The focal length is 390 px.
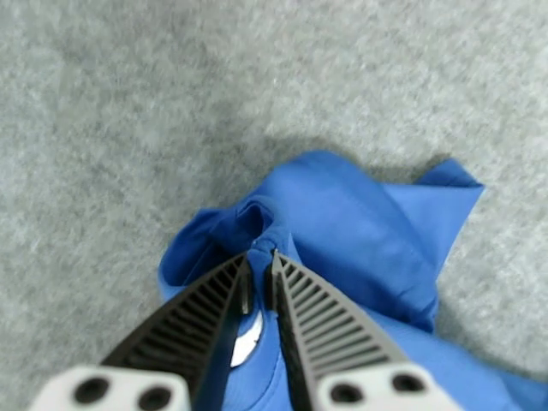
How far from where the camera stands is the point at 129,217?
0.200 metres

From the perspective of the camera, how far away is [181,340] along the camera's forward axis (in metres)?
0.089

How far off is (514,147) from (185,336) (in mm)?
215

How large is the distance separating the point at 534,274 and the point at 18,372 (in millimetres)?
285

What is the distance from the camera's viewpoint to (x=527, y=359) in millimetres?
229

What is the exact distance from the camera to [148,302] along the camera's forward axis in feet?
0.660

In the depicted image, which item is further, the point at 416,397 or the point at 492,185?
the point at 492,185

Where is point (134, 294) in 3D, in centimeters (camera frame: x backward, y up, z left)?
(-20.1, -4.7, 6.9)

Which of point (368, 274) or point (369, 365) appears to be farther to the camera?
point (368, 274)

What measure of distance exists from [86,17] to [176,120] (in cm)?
6.8

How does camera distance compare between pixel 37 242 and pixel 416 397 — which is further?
pixel 37 242

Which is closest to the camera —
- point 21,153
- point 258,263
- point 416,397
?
point 416,397

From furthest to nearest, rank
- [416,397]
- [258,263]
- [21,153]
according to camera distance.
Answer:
1. [21,153]
2. [258,263]
3. [416,397]

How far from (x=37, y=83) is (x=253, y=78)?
0.108m

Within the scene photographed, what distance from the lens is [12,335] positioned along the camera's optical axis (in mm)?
195

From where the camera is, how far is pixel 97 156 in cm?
19.9

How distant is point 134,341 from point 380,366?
5.4 centimetres

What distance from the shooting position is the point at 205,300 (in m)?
0.104

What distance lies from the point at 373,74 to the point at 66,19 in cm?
16.1

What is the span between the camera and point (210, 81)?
0.669 ft

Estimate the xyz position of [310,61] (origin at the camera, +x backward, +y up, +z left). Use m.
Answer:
(-0.208, 0.075, -0.023)

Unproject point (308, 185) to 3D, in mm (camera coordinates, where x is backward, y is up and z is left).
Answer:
(-196, 9, -21)

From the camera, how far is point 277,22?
0.206 metres
